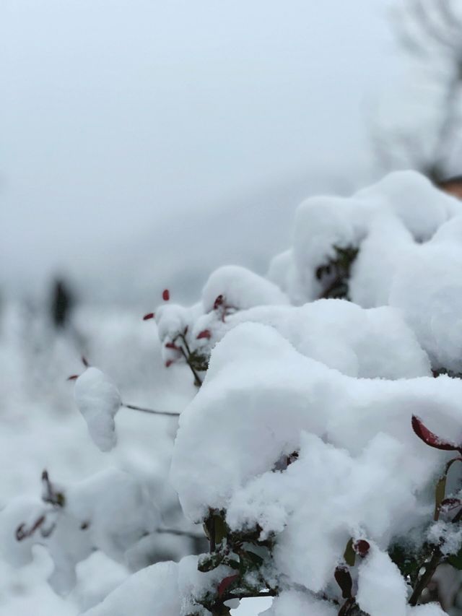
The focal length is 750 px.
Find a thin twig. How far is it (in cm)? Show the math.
Pixel: (149, 410)
Edge pixels: (122, 405), (179, 415)
Size in pixels = √((179 − 122)² + (415 − 405)²) = 58 px
Real size ≈ 5.0 cm
Depth = focal length × real size / size in pixels = 750 × 5.0 / 58 = 64.7 cm
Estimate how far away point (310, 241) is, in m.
0.702
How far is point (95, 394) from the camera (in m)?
0.591
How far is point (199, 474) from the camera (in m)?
0.459
